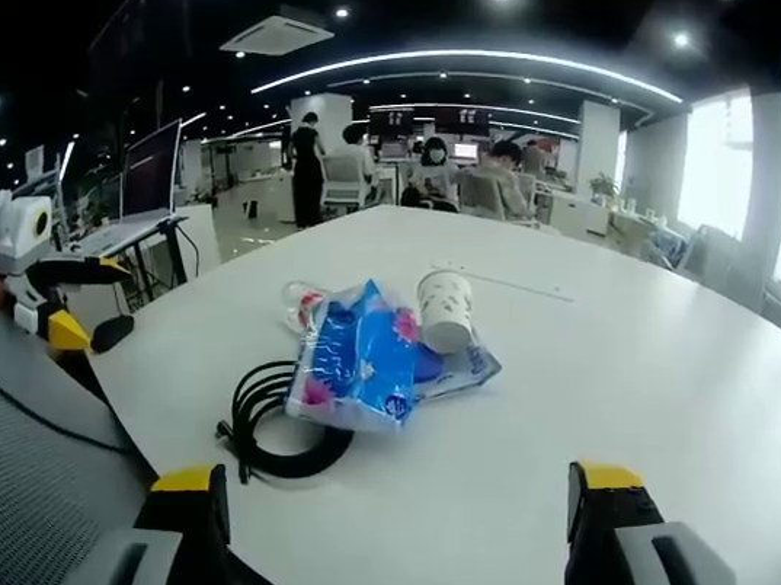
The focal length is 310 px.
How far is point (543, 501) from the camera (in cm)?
20.2
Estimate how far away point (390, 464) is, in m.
0.239
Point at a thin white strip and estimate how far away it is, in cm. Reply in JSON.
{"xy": [269, 86], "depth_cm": 378.7}
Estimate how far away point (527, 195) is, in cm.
198.8
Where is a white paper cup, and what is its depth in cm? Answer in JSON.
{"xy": [444, 294], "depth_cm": 34.3}
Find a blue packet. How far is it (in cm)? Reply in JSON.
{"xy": [354, 377], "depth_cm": 23.2}
